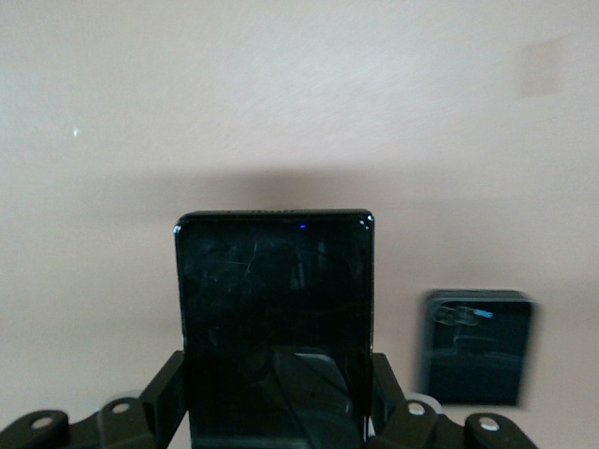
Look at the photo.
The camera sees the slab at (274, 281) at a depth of 130 millimetres.
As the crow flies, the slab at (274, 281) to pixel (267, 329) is 19 millimetres.
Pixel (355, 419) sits 137 millimetres from the camera.
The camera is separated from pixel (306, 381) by 135 millimetres.
